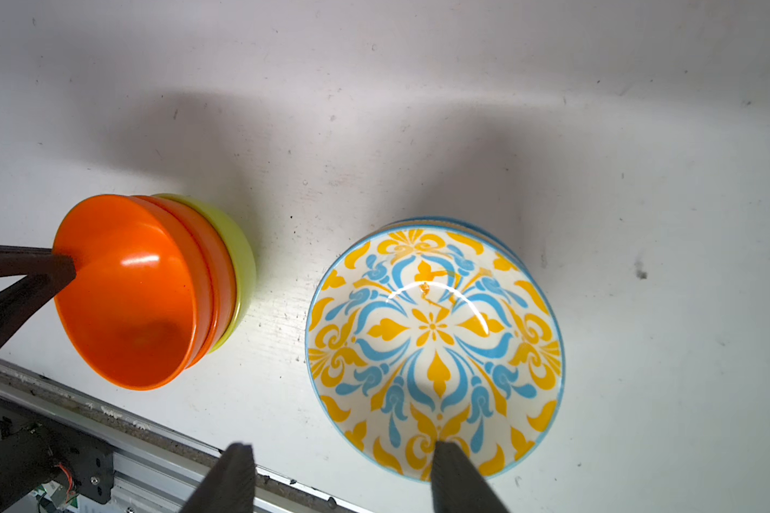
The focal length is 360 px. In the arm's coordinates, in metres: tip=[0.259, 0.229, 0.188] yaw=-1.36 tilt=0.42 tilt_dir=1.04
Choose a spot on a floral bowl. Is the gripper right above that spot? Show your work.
Floral bowl: pixel (433, 344)
Where the gripper would land: (412, 307)
Offset right in the picture ≈ 0.014 m
Offset up in the picture ≈ -0.021 m
Picture right, in the arm's axes = (cos(yaw), sin(yaw)) = (cos(-1.36), sin(-1.36)) = (0.209, -0.978)
Picture up, in the arm's axes = (-sin(yaw), cos(yaw)) = (0.978, 0.209)
Move = offset right × picture right + offset up × picture up = 0.014 × (0.209, -0.978) + (-0.021) × (0.978, 0.209) = (-0.018, -0.018) m
Target = tip + move = (0.259, 0.229) + (-0.018, -0.018) = (0.241, 0.211) m
Distance to move = √((-0.018)² + (-0.018)²) = 0.025 m
Lined up (within 0.02 m)? 0.025 ≥ 0.02, so no
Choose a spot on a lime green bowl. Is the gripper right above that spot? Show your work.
Lime green bowl: pixel (240, 248)
Where the gripper would land: (412, 307)
Offset right in the picture ≈ -0.127 m
Offset up in the picture ≈ 0.022 m
Picture right, in the arm's axes = (cos(yaw), sin(yaw)) = (cos(-1.36), sin(-1.36)) = (0.209, -0.978)
Picture up, in the arm's axes = (-sin(yaw), cos(yaw)) = (0.978, 0.209)
Move = offset right × picture right + offset up × picture up = -0.127 × (0.209, -0.978) + 0.022 × (0.978, 0.209) = (-0.005, 0.129) m
Target = tip + move = (0.259, 0.229) + (-0.005, 0.129) = (0.254, 0.358) m
Distance to move = √((-0.005)² + 0.129²) = 0.129 m
Lined up (within 0.02 m)? 0.129 ≥ 0.02, so no
